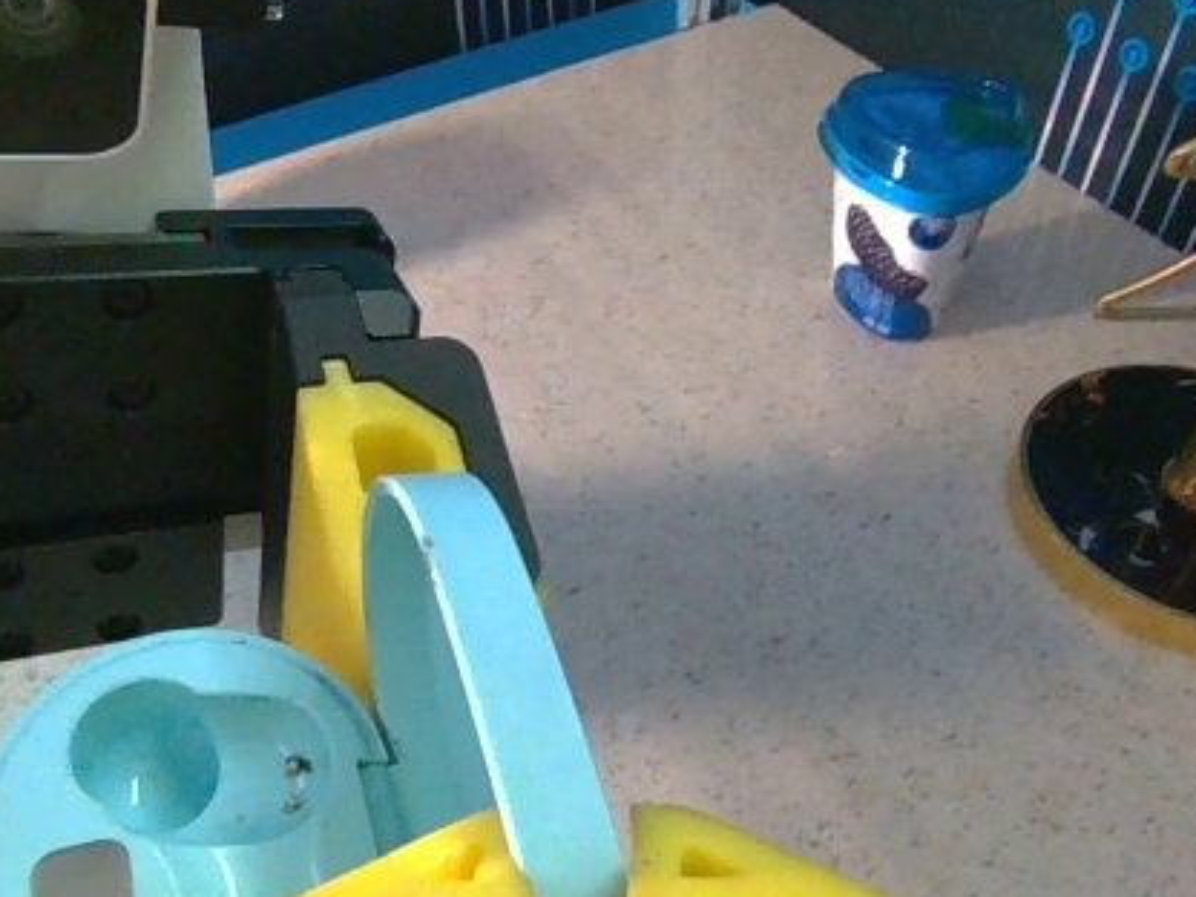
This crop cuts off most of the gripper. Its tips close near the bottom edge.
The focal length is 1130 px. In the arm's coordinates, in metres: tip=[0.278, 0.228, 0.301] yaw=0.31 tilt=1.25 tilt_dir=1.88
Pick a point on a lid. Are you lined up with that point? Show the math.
Lid: at (487, 702)
Spot straight below the gripper: (593, 872)
Error right in the picture ≈ -0.008 m
Error up in the picture ≈ 0.005 m
Picture right, in the arm's axes = (cos(yaw), sin(yaw)) = (cos(0.31), sin(0.31)) = (0.952, 0.305)
Picture up, in the arm's axes = (-sin(yaw), cos(yaw)) = (-0.305, 0.952)
Move = error right * picture right + error up * picture up = -0.008 * (0.952, 0.305) + 0.005 * (-0.305, 0.952) = (-0.009, 0.002) m
Goal = tip + move = (0.278, 0.228) + (-0.009, 0.002) = (0.269, 0.230) m
Distance to move = sqrt((-0.009)^2 + 0.002^2) = 0.009 m
Lined up (within 0.02 m)? 0.009 < 0.02, so yes
